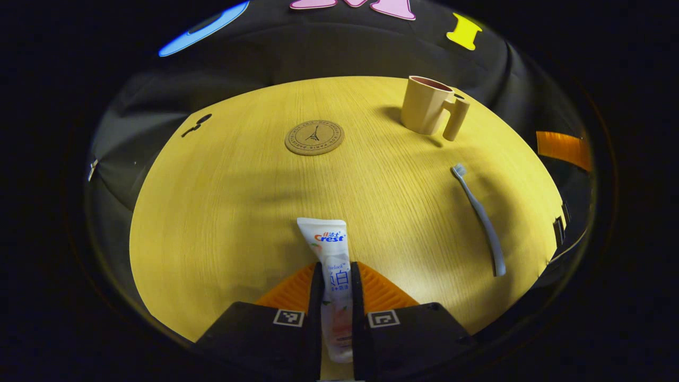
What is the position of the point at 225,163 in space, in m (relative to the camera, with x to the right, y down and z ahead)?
(-0.180, -0.056, 0.219)

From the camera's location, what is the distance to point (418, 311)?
6.1 centimetres

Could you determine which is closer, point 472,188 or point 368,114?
point 472,188

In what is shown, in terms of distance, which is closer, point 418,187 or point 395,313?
point 395,313

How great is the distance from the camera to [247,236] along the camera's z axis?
0.158 meters

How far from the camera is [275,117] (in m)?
0.283

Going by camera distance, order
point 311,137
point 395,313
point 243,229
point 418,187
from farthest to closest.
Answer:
point 311,137 > point 418,187 > point 243,229 > point 395,313

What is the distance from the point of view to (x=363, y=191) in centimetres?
18.8

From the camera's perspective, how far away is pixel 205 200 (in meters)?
0.181

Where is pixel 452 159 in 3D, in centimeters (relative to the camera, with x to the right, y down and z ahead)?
(17.3, -6.1, 21.4)

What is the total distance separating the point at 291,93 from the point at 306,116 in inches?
6.34

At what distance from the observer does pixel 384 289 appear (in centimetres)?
9.4

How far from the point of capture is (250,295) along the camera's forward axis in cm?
12.2

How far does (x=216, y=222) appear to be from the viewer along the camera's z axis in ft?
0.543

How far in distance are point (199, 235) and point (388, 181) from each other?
0.818ft

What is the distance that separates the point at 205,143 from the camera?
25.2cm

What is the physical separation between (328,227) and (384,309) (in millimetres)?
86

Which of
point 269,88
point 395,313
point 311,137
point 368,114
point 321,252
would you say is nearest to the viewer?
point 395,313

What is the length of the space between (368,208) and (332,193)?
4.4 cm

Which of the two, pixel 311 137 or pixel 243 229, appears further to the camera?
pixel 311 137

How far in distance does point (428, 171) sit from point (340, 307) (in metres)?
0.204

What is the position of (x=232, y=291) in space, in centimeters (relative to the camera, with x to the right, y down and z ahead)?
(-11.2, 11.5, 12.2)

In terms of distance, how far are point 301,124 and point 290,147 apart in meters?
0.067
